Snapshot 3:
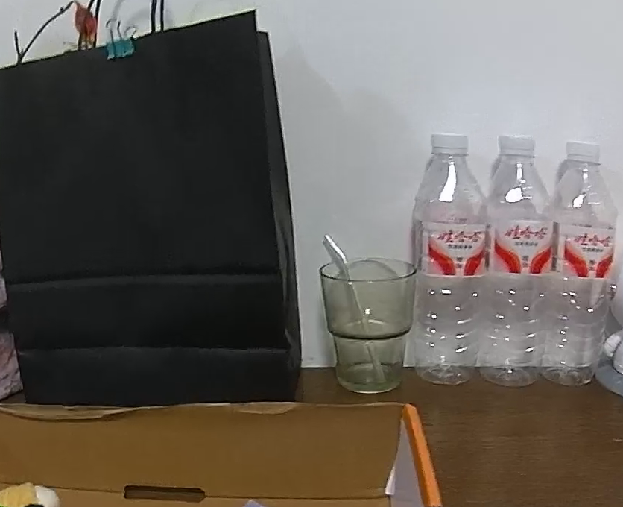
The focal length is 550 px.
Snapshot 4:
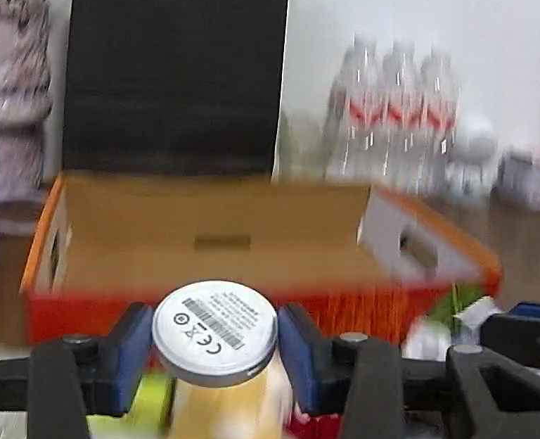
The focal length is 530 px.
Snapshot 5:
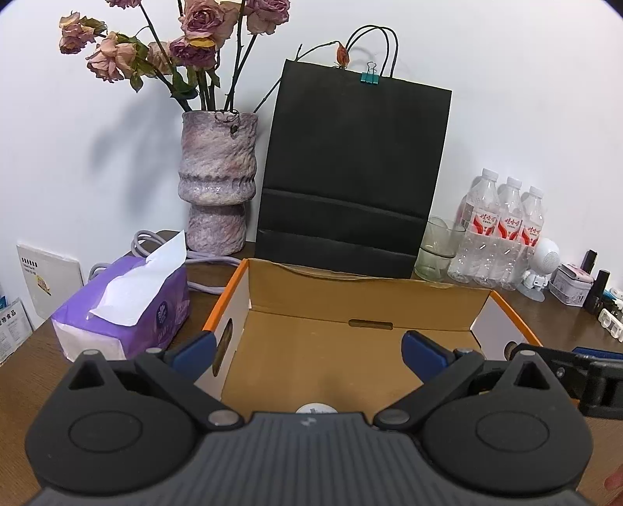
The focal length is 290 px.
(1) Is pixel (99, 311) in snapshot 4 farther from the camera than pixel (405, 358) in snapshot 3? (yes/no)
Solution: No
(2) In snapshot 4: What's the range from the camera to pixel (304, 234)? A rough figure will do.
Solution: About 56 centimeters
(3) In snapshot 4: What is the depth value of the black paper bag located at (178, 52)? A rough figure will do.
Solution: About 58 centimeters
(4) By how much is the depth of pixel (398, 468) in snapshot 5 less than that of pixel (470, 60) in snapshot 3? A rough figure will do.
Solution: 44 centimeters
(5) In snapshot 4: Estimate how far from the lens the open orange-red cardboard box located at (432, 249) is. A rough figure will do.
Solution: About 46 centimeters
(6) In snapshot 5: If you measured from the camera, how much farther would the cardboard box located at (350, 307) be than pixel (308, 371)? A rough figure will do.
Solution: About 7 centimeters
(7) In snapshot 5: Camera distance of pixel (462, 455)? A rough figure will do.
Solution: About 4 centimeters
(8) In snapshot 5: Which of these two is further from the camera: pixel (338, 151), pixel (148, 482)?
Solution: Pixel (338, 151)
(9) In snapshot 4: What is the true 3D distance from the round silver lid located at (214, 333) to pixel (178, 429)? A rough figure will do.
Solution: About 11 centimeters
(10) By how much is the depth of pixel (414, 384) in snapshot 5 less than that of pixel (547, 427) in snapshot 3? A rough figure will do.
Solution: 14 centimeters
